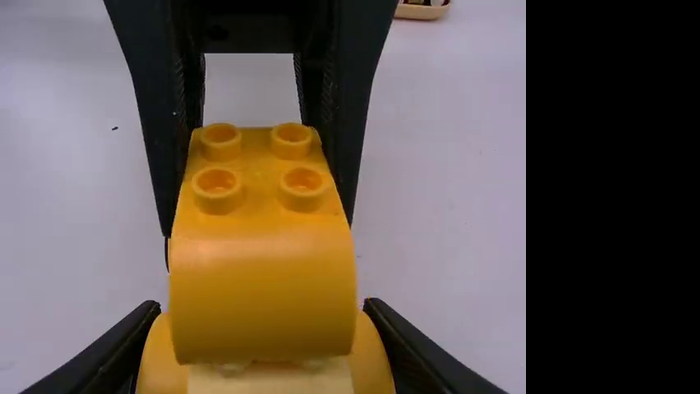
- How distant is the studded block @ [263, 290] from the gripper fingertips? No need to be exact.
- 4 cm
